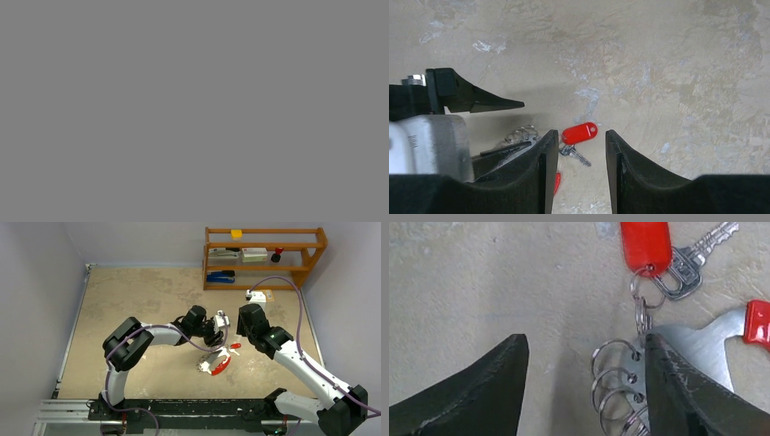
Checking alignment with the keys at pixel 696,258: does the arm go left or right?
Right
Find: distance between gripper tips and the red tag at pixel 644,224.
~2.9 inches
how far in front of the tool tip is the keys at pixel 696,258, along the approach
~2.2 inches
